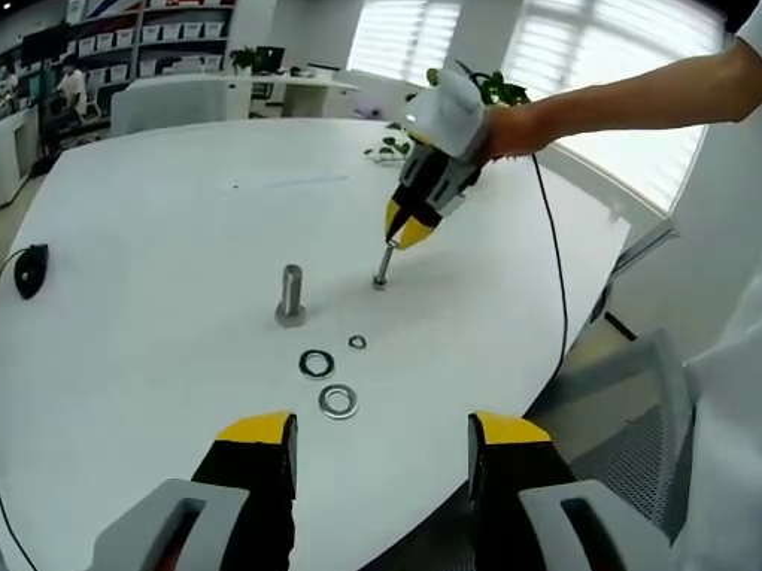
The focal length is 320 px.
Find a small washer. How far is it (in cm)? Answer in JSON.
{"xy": [336, 389], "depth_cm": 27.8}
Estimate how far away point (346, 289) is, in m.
0.391
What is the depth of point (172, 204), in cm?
45.3
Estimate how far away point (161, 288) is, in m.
0.313
